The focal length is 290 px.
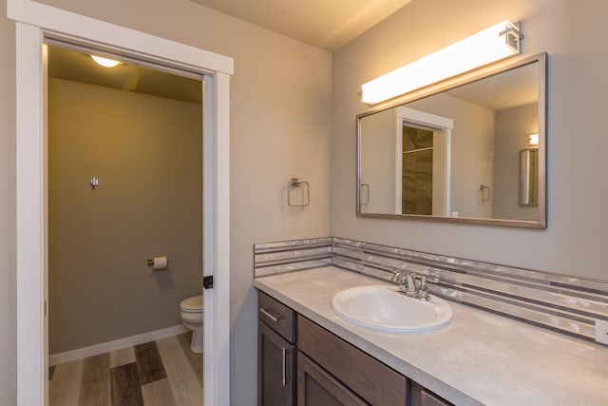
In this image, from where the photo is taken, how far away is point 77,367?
2285 mm

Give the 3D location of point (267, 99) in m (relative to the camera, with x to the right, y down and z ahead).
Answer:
(-0.21, -0.61, 1.71)

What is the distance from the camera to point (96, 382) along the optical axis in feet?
6.89

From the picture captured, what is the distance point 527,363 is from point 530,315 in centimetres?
31

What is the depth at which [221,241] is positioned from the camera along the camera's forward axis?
5.01 feet

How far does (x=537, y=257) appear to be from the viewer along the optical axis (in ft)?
3.43

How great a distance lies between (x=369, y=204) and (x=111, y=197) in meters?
2.20

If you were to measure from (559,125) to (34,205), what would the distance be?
6.42ft

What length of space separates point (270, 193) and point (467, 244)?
3.44 feet

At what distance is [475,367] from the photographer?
0.79 m

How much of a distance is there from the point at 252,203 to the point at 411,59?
114cm

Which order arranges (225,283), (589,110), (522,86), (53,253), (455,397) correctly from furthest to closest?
(53,253)
(225,283)
(522,86)
(589,110)
(455,397)

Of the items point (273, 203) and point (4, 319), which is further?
point (273, 203)

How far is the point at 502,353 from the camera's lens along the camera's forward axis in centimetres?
86

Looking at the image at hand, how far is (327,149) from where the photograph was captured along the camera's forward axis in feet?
6.48

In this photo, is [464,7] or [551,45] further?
[464,7]

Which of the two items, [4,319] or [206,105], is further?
[206,105]

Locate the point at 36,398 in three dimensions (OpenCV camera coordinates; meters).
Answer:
(-1.05, 0.77, 1.14)

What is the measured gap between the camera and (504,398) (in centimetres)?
67

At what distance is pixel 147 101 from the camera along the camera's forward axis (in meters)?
2.66

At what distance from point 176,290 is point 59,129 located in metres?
1.68

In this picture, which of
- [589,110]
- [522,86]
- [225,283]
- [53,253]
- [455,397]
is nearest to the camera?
[455,397]

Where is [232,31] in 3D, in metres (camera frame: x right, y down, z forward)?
(-0.39, -0.93, 1.58)
